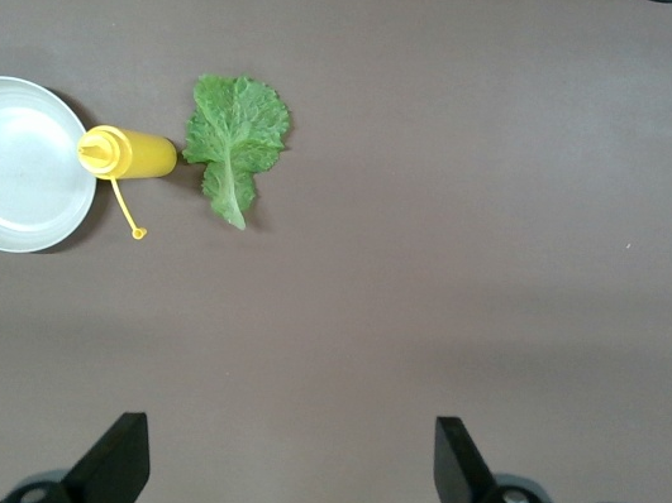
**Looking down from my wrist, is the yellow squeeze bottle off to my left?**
Yes.

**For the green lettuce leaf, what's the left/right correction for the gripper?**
0.085 m left.

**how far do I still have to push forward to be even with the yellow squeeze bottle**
0.277 m.

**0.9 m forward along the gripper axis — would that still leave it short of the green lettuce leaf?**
No.

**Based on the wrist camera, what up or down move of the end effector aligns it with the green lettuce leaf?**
0.158 m up.

